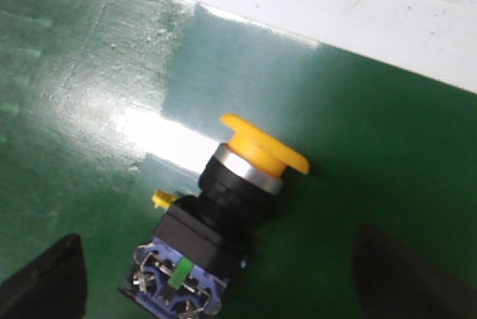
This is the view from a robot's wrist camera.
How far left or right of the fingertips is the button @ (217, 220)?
Left: 0.2 centimetres
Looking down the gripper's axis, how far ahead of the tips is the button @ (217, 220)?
2.9 centimetres
